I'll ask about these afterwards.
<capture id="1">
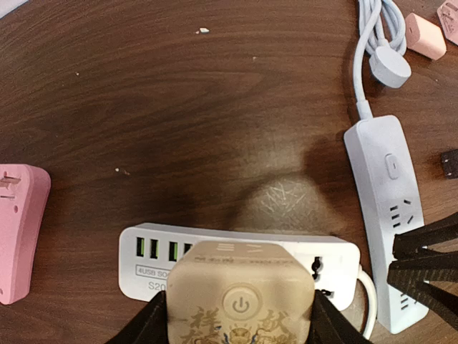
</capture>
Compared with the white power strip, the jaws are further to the left in the image.
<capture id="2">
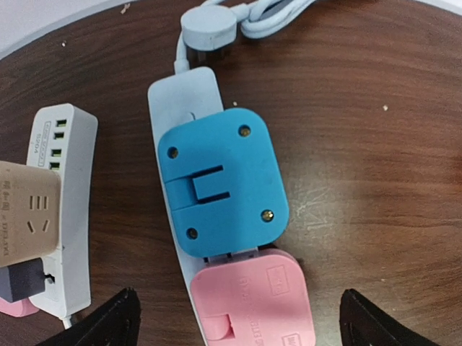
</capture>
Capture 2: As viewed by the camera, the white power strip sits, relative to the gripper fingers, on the left.
